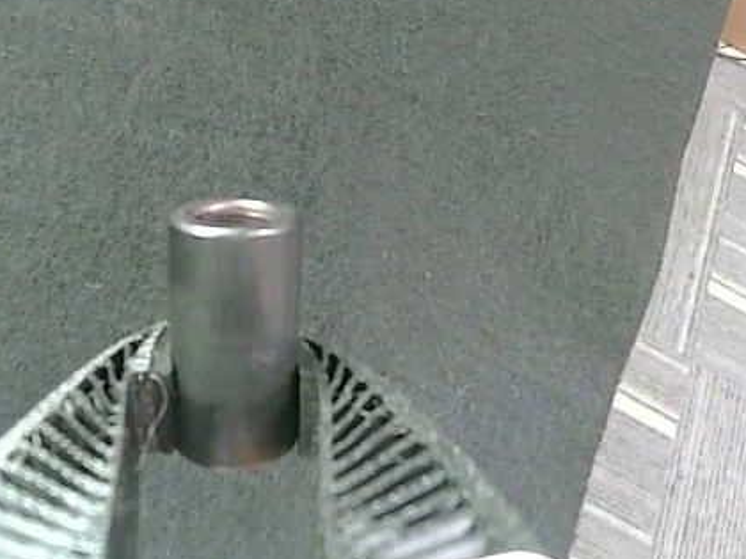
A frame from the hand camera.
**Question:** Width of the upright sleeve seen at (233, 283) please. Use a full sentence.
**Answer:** The upright sleeve seen at (233, 283) is approximately 20 mm in width.

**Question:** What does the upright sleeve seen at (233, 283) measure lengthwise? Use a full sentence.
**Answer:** Taking its longest dimension, the upright sleeve seen at (233, 283) measures about 40 mm.

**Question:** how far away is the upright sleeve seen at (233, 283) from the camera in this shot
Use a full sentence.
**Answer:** The distance from the camera to the upright sleeve seen at (233, 283) comes out to 115 mm.

